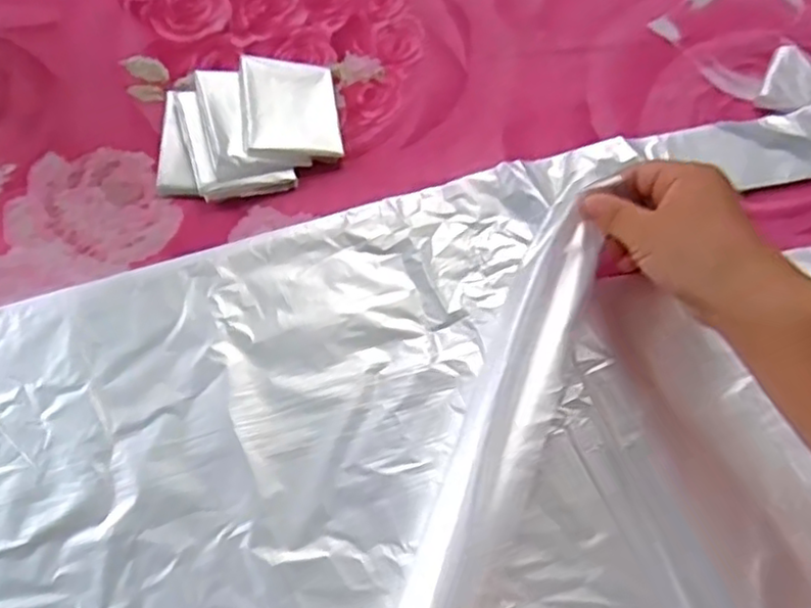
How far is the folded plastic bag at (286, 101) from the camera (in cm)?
46.7
